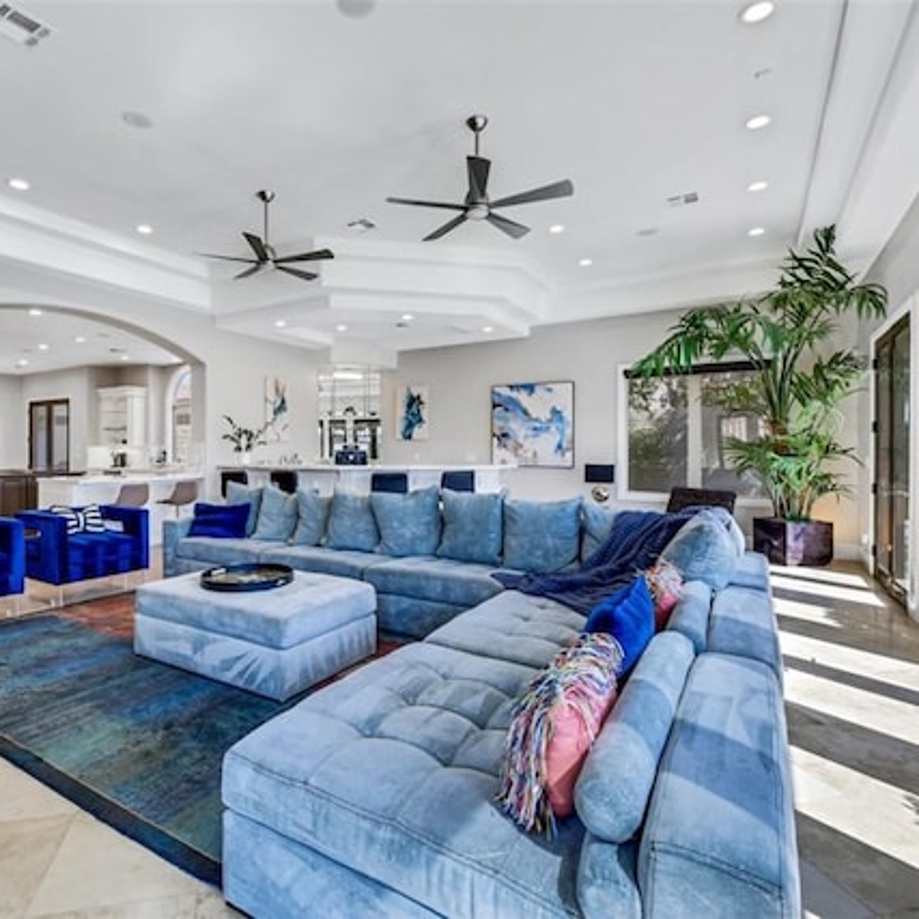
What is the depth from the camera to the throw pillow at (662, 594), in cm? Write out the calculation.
Opposite edges: (656, 561), (669, 620)
Physical size across the view ≈ 23.0 cm
Size in the image = √((669 - 656)² + (620 - 561)²) = 60 px
Focal length ≈ 600 px
Distance = focal length · physical size / size in the image = 600 · 23.0 / 60 = 230.0 cm
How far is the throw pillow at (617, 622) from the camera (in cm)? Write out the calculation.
Opposite edges: (583, 630), (648, 581)
Physical size across the view ≈ 23.1 cm
Size in the image = √((648 - 583)² + (630 - 581)²) = 81 px
Distance = focal length · physical size / size in the image = 600 · 23.1 / 81 = 171.1 cm
